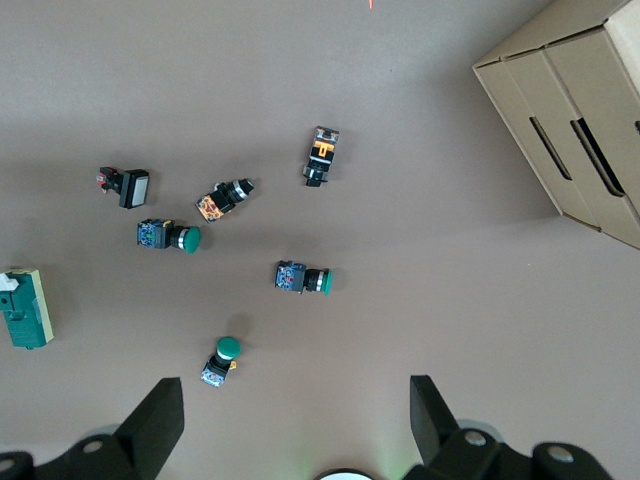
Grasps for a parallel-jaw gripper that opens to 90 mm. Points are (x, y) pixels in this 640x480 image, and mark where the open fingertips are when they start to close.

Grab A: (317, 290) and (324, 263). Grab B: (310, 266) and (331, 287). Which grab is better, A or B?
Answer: A

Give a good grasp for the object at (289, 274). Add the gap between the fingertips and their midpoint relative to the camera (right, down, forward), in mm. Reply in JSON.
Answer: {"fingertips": [[306, 299], [307, 251]], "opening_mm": 75, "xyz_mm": [-23, 50, 566]}

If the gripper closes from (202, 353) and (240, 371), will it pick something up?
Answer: Yes

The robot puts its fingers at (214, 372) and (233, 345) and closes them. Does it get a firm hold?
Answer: No

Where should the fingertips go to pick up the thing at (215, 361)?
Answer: [[206, 350], [240, 367]]

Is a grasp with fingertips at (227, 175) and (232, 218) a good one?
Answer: Yes

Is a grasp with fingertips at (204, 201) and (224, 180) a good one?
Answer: No

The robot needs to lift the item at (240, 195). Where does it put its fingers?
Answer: [[212, 178], [240, 211]]

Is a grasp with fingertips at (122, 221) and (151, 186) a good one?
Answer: No

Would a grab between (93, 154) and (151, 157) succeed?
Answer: No

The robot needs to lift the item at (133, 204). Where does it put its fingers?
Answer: [[126, 162], [130, 211]]

